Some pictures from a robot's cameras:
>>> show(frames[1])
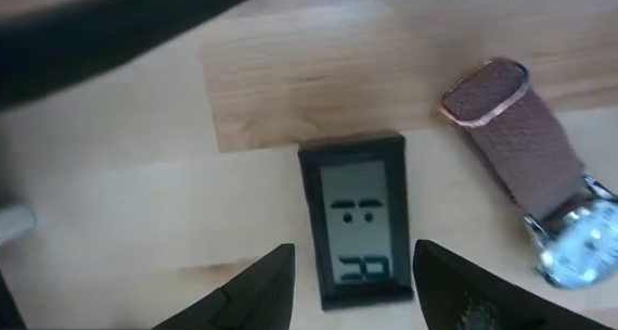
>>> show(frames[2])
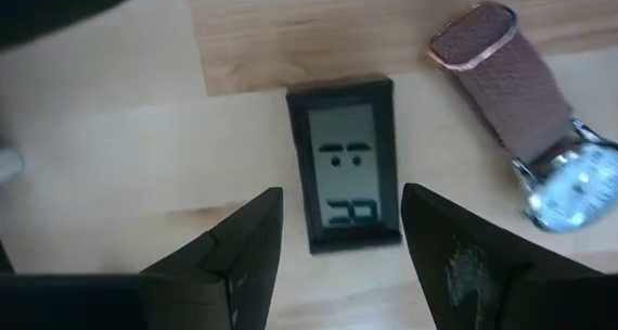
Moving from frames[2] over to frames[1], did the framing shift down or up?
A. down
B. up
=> B
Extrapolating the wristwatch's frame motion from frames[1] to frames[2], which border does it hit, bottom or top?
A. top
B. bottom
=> A
